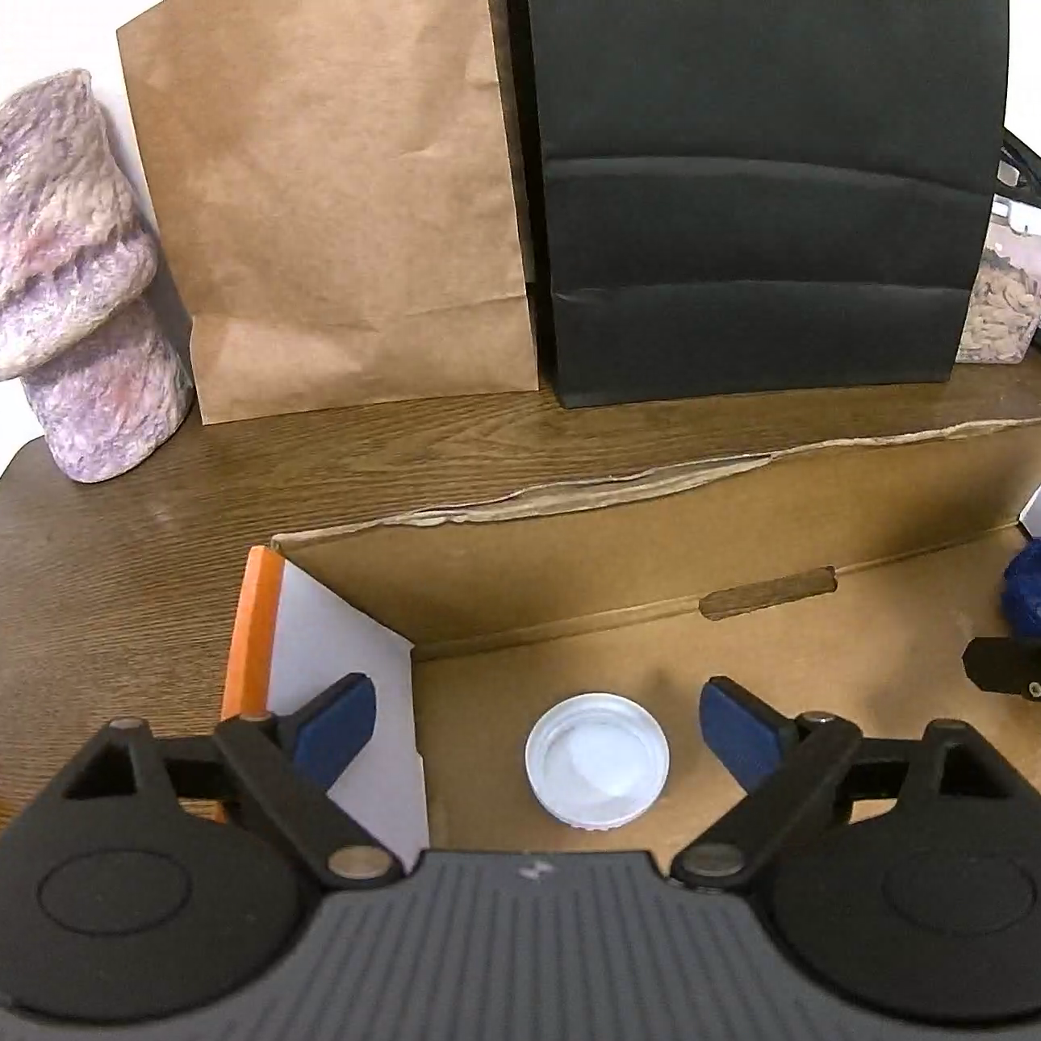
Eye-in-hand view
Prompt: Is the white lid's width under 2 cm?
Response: no

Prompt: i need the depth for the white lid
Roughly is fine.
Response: 16 cm

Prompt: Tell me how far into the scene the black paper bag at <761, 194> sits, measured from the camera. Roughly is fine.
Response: 23 cm

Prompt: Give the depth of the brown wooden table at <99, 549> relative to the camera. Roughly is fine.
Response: 26 cm

